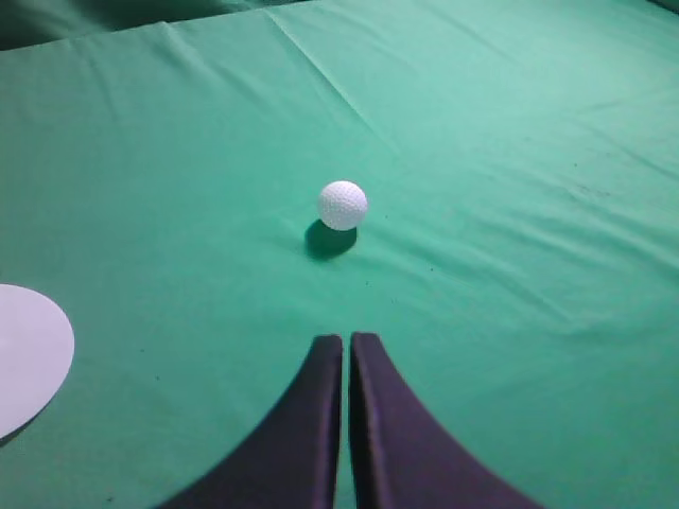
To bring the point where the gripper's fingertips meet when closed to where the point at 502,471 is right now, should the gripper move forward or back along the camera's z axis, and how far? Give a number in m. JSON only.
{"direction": "forward", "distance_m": 0.184}

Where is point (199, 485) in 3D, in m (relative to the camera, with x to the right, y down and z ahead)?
(-0.017, 0.030, 0.064)

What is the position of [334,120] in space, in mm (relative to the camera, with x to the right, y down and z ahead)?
(-5, -120, 537)

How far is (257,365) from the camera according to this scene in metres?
0.34

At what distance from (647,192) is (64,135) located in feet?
1.79

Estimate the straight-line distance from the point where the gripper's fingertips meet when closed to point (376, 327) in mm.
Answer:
250

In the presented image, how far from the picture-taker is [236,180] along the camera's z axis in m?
0.47

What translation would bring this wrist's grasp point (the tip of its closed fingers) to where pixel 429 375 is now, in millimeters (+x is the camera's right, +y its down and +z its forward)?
(56, 60, 223)

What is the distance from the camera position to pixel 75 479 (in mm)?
290

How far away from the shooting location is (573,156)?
51.3 centimetres

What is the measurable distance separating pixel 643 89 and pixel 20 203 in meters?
0.66

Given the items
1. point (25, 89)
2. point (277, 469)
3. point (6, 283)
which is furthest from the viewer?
point (25, 89)

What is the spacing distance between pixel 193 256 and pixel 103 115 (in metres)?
0.22

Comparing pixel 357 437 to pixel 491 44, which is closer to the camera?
pixel 357 437

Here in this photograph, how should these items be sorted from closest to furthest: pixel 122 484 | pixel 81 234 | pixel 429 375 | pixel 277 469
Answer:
pixel 277 469 < pixel 122 484 < pixel 429 375 < pixel 81 234

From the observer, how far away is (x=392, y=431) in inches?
3.08

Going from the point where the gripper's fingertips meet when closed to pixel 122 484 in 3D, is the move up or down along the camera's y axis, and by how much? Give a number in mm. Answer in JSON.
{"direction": "down", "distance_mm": 104}

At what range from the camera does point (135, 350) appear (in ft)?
1.13

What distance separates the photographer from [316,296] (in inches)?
15.07

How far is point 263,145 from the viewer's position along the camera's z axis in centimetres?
50.2

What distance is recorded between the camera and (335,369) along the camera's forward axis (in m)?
0.10

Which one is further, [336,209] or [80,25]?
[80,25]

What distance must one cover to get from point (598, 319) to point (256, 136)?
13.32 inches

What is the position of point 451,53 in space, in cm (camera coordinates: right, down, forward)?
(13.8, -22.7, 64.8)

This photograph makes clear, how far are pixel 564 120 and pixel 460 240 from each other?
0.23 metres

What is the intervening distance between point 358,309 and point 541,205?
20.2cm

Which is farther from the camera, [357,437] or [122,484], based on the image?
[122,484]
